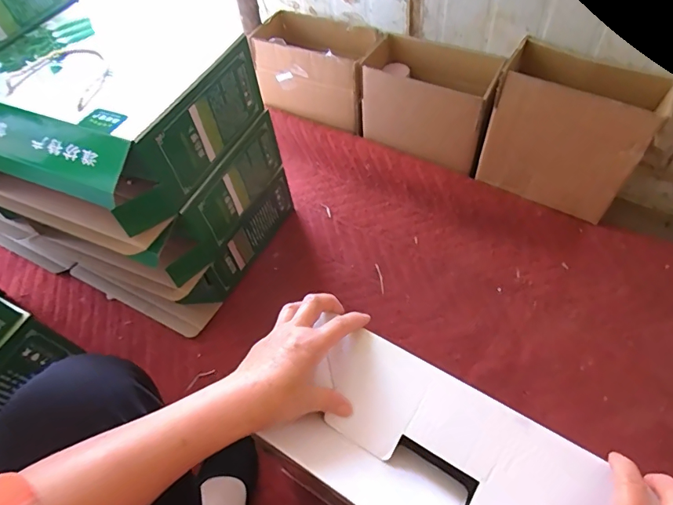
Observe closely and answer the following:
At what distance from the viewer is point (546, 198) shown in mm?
871

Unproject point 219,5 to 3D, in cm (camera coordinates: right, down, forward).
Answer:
(-33.6, -71.1, 124.2)

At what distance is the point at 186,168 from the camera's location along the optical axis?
63.6 centimetres

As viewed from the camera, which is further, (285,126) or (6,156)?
(285,126)

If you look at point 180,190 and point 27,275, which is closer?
point 180,190

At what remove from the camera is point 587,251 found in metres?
0.84

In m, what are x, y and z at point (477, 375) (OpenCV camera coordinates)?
(0.247, 0.215, 0.764)

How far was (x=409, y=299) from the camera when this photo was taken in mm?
873

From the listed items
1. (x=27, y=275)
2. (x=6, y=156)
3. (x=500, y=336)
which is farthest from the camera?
(x=27, y=275)

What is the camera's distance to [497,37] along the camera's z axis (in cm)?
83.9

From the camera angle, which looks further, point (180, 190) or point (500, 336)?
point (500, 336)

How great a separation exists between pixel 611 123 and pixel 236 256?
28.03 inches

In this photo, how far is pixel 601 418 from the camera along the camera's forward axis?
0.69m

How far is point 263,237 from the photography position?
0.93m

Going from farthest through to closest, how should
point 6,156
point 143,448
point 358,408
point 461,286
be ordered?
point 461,286 > point 6,156 > point 358,408 > point 143,448

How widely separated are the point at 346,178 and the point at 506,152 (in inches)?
14.42

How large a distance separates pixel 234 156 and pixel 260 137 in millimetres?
85

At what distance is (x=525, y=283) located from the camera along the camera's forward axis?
2.774 ft

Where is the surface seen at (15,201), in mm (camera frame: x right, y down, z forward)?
(-492, -78, 682)

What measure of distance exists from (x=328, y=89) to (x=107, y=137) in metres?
0.58

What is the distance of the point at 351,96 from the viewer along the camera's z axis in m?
0.98

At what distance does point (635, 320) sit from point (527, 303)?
0.20 meters

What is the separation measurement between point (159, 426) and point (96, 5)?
34.29 inches
